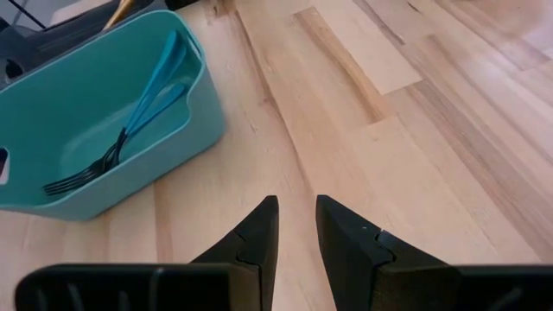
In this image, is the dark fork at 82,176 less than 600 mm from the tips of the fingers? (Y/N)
Y
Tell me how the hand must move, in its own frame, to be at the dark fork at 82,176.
left by 205 mm / down by 61 mm / forward by 160 mm
